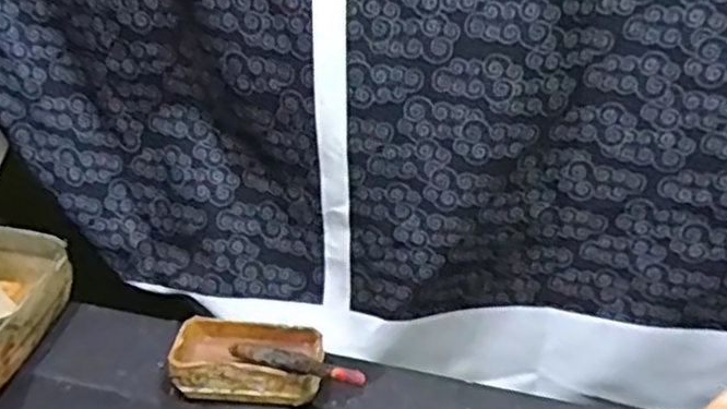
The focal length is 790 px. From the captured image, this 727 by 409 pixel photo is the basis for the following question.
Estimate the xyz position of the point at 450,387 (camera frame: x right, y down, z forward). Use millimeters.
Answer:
(75, 160, 683)

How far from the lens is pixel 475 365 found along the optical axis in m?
0.850

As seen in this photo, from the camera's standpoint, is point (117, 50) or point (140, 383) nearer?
point (140, 383)

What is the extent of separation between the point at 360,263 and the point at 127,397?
0.265 meters

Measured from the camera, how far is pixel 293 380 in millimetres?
649

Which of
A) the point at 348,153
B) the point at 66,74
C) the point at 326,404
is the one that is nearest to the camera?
the point at 326,404

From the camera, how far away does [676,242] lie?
0.761 metres

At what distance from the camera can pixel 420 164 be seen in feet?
2.437

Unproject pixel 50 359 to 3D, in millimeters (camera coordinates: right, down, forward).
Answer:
(-294, 146, 719)

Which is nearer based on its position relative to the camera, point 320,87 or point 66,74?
point 320,87

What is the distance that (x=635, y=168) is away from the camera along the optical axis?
74.2 centimetres

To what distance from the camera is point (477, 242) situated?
2.548 feet

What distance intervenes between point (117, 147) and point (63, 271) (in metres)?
0.166

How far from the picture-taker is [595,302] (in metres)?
0.813

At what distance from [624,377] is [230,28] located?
53.2cm

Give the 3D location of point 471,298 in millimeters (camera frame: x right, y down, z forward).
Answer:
(110, 98, 817)

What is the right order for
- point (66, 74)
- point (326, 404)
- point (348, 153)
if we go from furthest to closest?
point (66, 74) > point (348, 153) > point (326, 404)

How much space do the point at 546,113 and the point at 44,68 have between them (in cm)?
50.8

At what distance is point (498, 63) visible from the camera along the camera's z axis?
69.3 centimetres

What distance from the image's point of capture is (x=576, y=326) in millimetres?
830

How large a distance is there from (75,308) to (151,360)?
0.122 m

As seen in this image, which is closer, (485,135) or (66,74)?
(485,135)

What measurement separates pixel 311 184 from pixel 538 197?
0.718 ft
